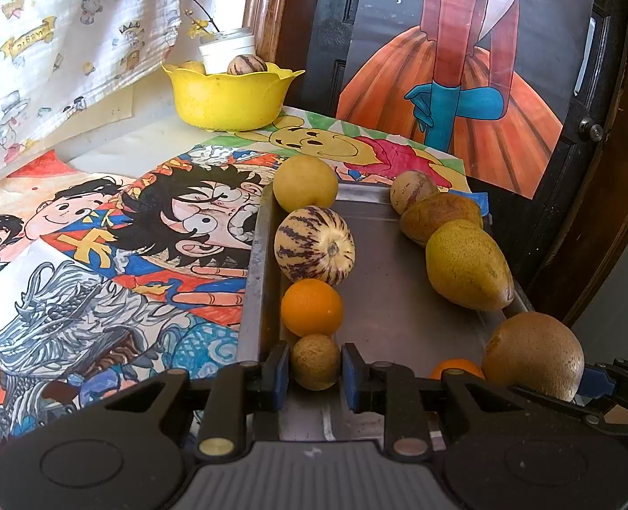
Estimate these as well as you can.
[INFO] real distance point (164,331) to point (403,361): 5.3 inches
[INFO] point (112,304) camera depth: 6.7 inches
[INFO] estimated depth of point (403,361): 6.9 inches
[INFO] more distant: point (548,308) or point (245,137): point (548,308)
[INFO] distance from camera to point (117,96): 14.8 inches
